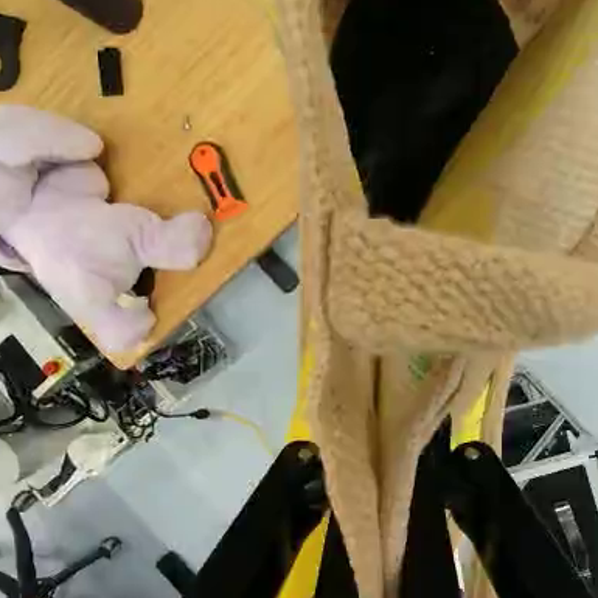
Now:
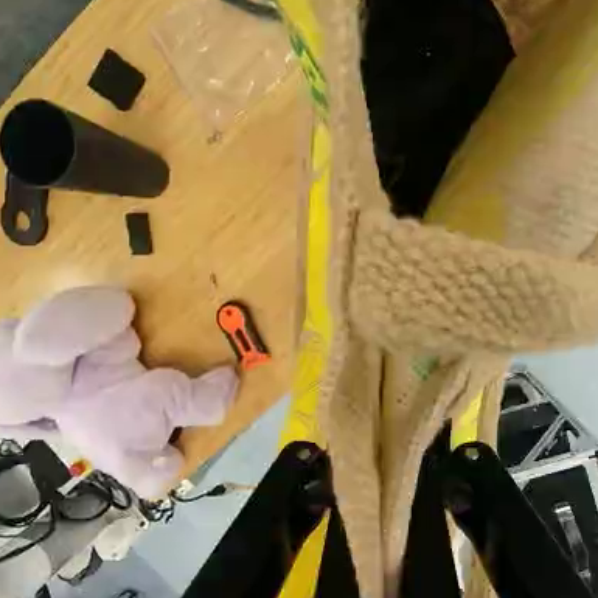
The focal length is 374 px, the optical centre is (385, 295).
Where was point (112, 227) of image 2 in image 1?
[84, 67]
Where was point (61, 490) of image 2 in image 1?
[34, 393]
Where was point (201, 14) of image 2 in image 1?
out of view
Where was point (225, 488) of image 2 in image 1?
[209, 413]
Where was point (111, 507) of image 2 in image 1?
[87, 418]
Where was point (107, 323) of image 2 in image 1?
[71, 141]
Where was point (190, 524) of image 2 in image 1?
[176, 468]
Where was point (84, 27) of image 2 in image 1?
out of view
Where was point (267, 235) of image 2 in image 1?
[245, 72]
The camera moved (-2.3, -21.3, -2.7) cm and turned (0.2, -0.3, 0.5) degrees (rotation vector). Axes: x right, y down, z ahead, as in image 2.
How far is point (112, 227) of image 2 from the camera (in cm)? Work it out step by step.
In image 1: (84, 67)
Lens distortion: small
Corrected for the turn = (84, 67) rotated by (-0.2, 0.3, -0.5) degrees = (86, 72)
Parallax in y = 72 - 227 = -155 px
Pixels from centre = 72 - 295 = -223 px
Depth = (focal length × move down - pixels from centre × move ahead) / parallax = (374 × (-21.3) - (-223) × (-2.7)) / (-155) = (-7966.2 - 602.1) / (-155) = -8568.3 / (-155) = 55.3 cm
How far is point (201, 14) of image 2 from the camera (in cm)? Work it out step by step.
In image 1: out of view, so can't triangulate
Depth by eye ≈ 49.8 cm
